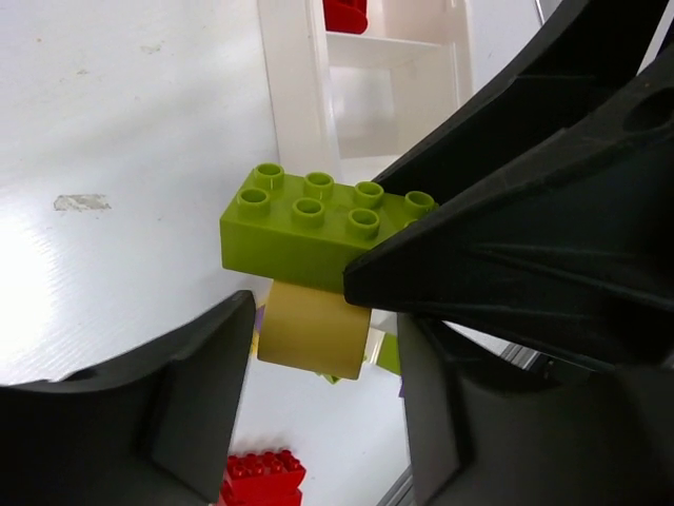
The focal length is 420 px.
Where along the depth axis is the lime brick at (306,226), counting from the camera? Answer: 118 mm
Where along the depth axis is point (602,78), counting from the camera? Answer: 112 mm
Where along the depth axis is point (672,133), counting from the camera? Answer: 70 mm
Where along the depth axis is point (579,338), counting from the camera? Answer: 105 mm
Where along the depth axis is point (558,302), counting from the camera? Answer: 106 mm
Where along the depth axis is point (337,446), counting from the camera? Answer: 388 mm
